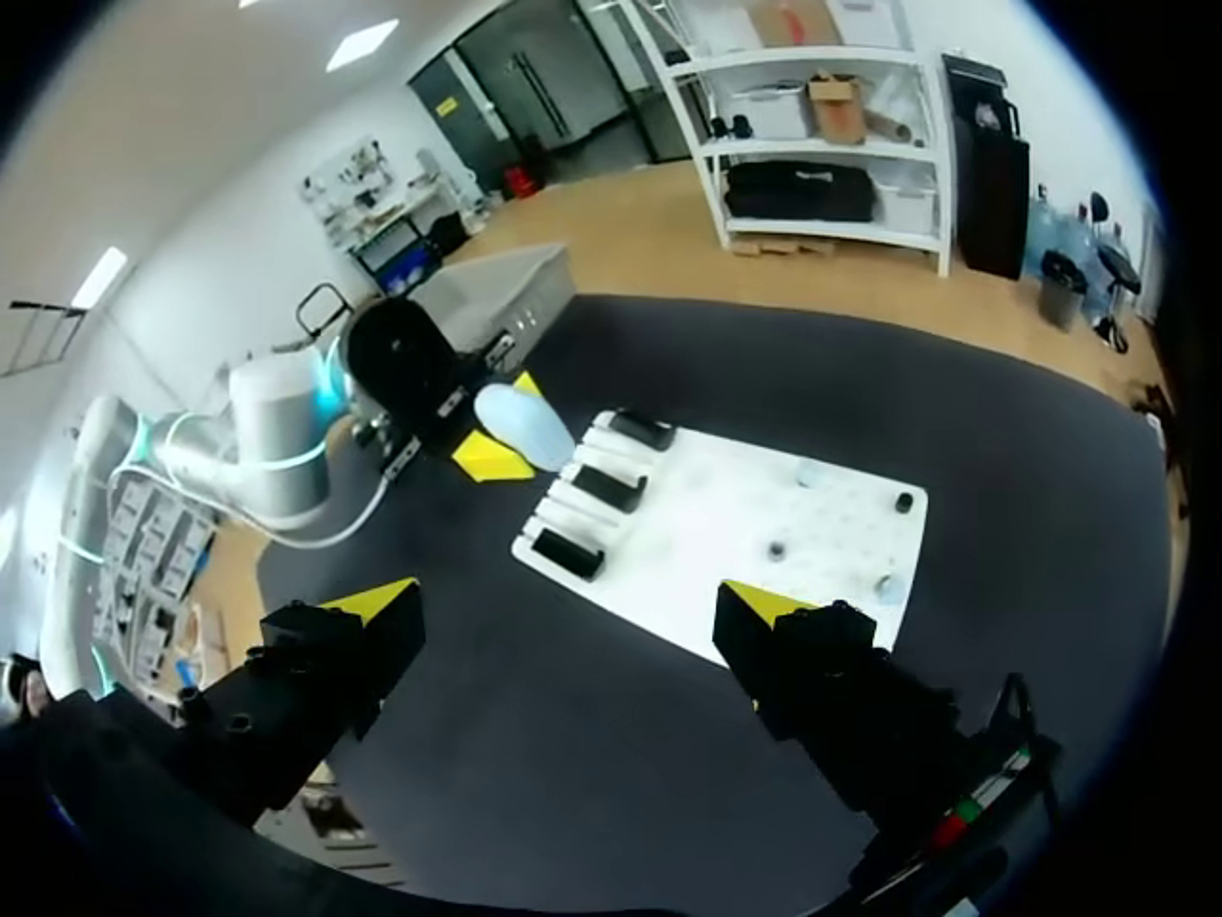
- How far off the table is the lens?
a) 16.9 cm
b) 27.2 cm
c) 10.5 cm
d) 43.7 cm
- b
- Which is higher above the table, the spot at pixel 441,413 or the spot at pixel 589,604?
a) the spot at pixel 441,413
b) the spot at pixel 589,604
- a
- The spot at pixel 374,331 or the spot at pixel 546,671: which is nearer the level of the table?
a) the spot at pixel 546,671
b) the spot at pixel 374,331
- a
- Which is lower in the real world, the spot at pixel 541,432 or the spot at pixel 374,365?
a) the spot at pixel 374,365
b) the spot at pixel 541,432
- b
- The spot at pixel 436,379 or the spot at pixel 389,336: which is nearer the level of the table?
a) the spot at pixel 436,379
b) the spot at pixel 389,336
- a
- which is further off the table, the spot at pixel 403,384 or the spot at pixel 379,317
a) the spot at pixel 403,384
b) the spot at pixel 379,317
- b
